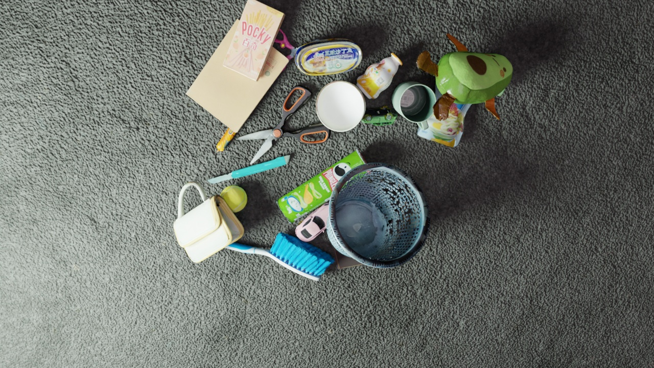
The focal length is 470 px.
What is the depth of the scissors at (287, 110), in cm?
110.9
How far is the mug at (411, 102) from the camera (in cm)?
106.4
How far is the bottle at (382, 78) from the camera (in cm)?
106.0
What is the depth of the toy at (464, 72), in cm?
101.8
